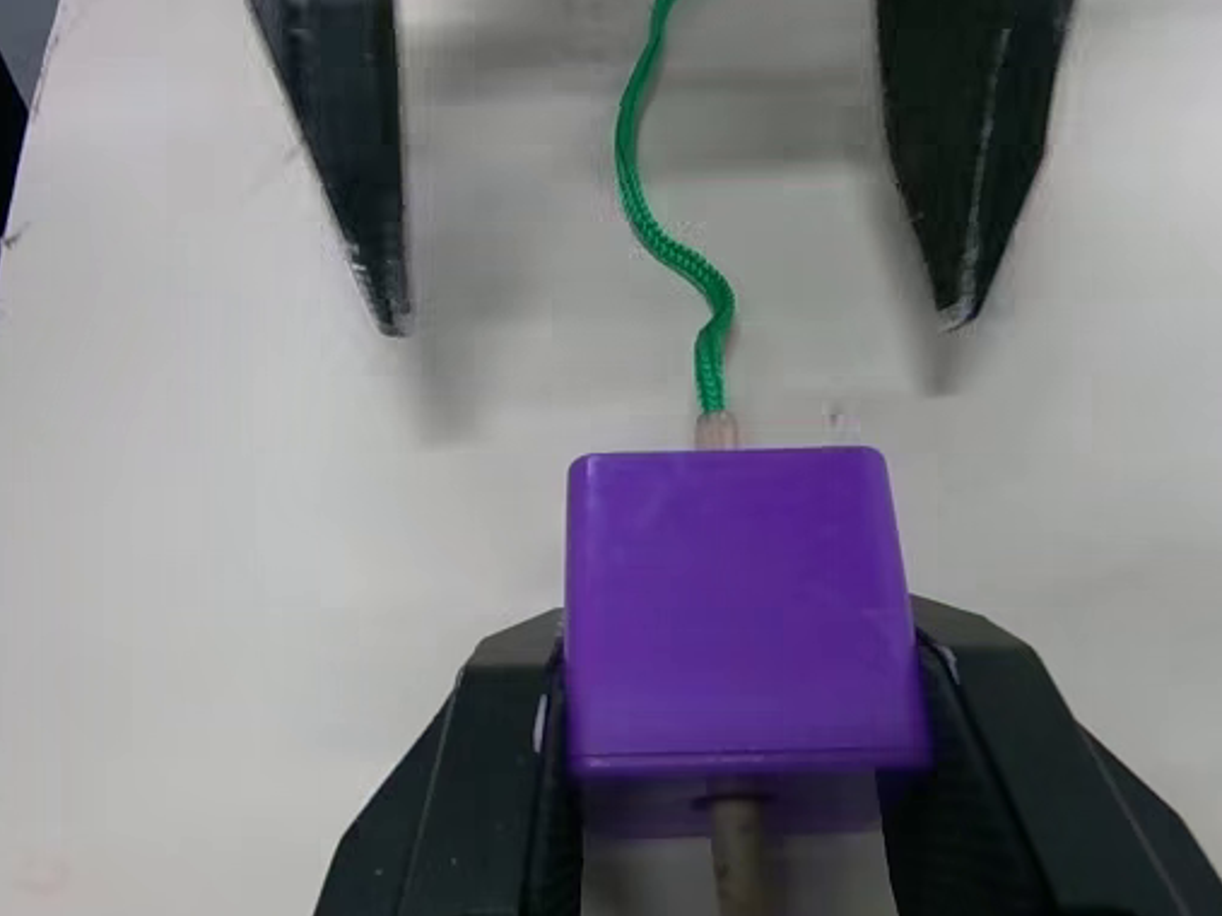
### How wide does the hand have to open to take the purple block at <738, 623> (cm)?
2.8 cm

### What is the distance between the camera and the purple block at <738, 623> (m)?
0.076 m

